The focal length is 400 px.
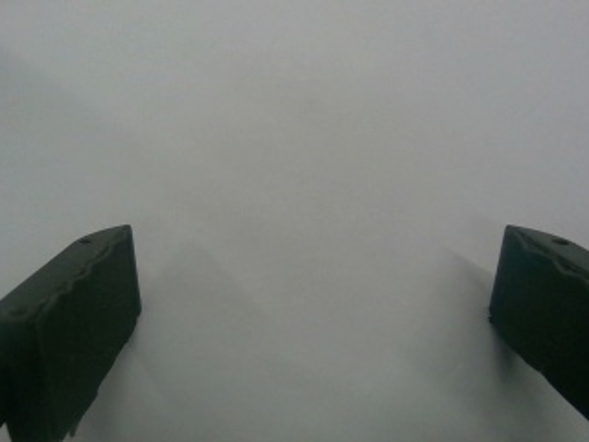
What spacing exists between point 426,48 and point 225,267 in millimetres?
105

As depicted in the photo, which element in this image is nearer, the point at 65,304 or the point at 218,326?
the point at 65,304

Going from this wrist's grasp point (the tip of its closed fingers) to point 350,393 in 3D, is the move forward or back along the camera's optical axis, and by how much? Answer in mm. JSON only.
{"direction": "back", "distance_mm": 23}

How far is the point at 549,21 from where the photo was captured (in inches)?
5.93

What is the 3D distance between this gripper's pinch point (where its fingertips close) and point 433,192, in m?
0.038

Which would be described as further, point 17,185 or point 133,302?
point 17,185

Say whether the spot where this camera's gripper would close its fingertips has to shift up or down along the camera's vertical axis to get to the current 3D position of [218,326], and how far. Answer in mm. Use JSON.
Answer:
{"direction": "down", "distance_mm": 19}

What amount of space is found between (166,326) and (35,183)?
6.0 cm

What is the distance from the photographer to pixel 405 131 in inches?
4.91

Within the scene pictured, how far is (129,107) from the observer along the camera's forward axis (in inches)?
5.01

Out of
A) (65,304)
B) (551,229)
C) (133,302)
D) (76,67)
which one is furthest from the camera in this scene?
(76,67)

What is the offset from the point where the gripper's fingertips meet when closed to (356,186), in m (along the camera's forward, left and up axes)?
(0.002, -0.013, 0.016)

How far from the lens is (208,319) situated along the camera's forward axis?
97 mm

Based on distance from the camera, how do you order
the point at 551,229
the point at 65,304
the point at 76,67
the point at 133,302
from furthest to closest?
1. the point at 76,67
2. the point at 551,229
3. the point at 133,302
4. the point at 65,304

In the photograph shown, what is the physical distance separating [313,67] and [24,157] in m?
0.097

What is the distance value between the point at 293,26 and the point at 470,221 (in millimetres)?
94

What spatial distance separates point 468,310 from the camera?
9.9 centimetres

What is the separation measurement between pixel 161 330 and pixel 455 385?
0.069 meters

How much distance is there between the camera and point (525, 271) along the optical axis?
0.077 m

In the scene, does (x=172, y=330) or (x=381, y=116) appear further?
(x=381, y=116)

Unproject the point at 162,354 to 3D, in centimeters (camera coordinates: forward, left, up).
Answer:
(9.3, 3.1, -3.1)

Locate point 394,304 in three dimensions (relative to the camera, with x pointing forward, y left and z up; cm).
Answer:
(10.0, -2.5, -2.1)

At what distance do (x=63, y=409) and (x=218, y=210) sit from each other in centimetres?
6.2

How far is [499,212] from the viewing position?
0.112 metres

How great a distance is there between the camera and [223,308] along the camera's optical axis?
3.86 inches

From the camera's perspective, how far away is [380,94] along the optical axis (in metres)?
0.132

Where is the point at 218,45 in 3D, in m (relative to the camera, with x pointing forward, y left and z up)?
(0.142, 0.027, 0.063)
